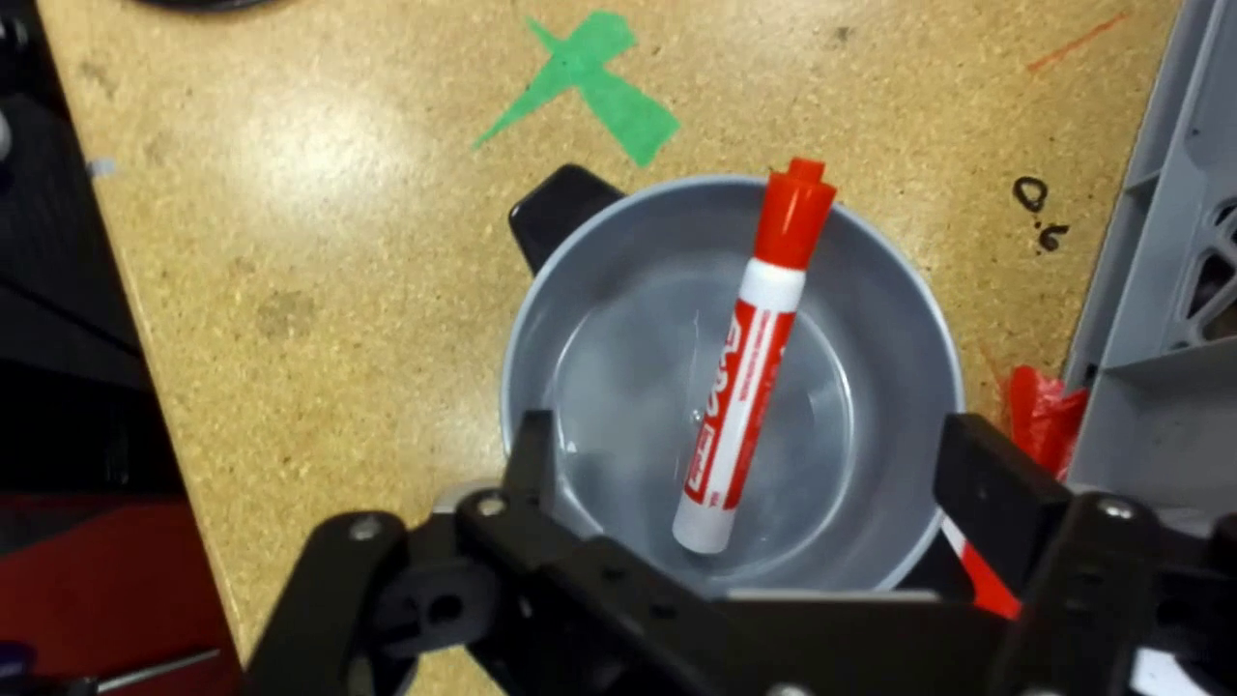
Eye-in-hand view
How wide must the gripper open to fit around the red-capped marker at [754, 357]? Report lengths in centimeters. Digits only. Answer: 1.6
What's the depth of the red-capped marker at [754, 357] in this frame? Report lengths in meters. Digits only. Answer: 0.195
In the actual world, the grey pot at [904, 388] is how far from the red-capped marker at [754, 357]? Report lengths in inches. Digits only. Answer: 2.4
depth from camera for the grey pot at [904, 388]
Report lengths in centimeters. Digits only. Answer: 22.2
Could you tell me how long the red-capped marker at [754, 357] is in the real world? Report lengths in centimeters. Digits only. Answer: 11.9
